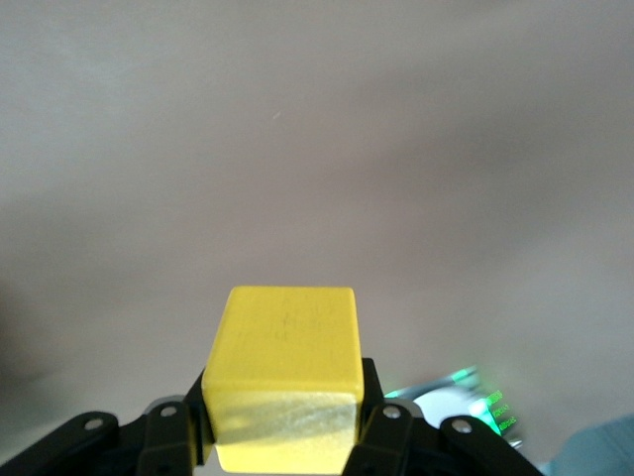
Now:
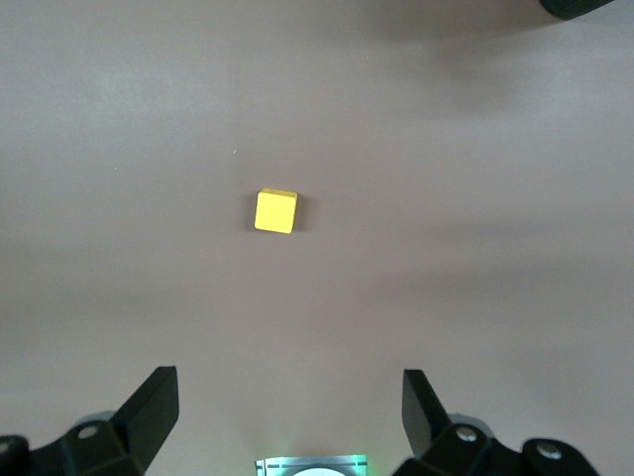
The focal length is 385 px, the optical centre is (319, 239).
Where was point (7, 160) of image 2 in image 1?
[37, 200]
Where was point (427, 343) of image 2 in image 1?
[516, 254]
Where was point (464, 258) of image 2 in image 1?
[544, 158]
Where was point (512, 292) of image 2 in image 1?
[599, 178]
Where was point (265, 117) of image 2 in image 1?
[301, 66]
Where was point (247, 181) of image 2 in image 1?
[299, 145]
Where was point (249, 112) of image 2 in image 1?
[281, 66]
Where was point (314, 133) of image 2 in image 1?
[360, 68]
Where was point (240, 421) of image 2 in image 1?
hidden
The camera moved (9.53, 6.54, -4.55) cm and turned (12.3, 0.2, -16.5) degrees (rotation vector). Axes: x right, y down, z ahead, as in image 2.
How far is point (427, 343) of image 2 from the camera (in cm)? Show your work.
Match in image 1: (516, 254)
Lens distortion: small
Without the rotation = (516, 254) rotated by (-12.3, -0.2, 16.5) degrees = (499, 396)
Disparity in x = 499 - 427 = 72 px
Pixels from centre = 499 - 319 = 180 px
Depth = (focal length × move right - pixels from centre × move ahead) / disparity = (385 × 9.53 - 180 × (-4.55)) / 72 = (3669.05 - (-819)) / 72 = 4488.05 / 72 = 62.3 cm
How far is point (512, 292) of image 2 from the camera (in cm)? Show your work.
Match in image 1: (599, 178)
Lens distortion: small
Without the rotation = (599, 178) rotated by (-12.3, -0.2, 16.5) degrees = (594, 343)
Disparity in x = 594 - 512 = 82 px
Pixels from centre = 594 - 319 = 275 px
Depth = (focal length × move right - pixels from centre × move ahead) / disparity = (385 × 9.53 - 275 × (-4.55)) / 82 = (3669.05 - (-1251.25)) / 82 = 4920.3 / 82 = 60.0 cm
